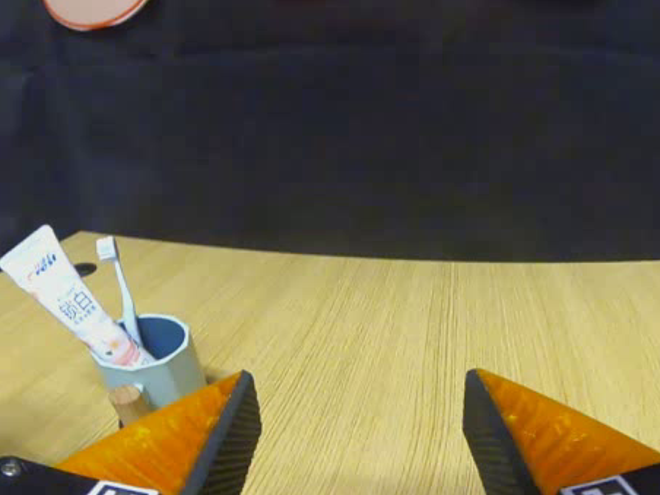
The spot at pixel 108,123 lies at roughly 0.540 m from the camera.
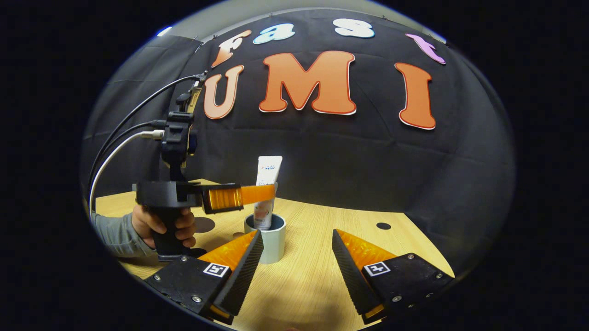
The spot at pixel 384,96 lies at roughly 0.335 m from the camera.
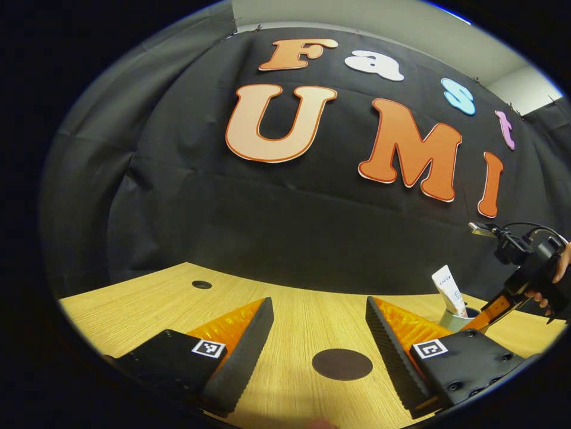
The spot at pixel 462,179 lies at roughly 0.428 m from the camera.
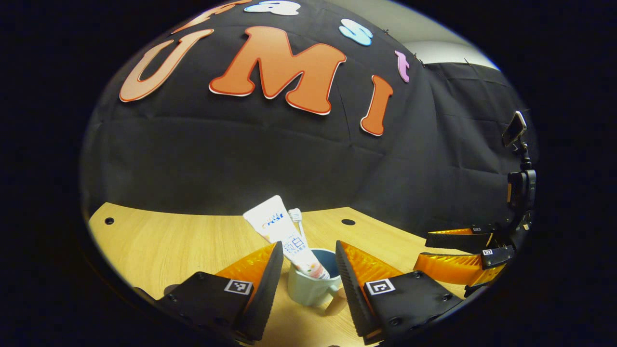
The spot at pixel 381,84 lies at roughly 0.483 m from the camera.
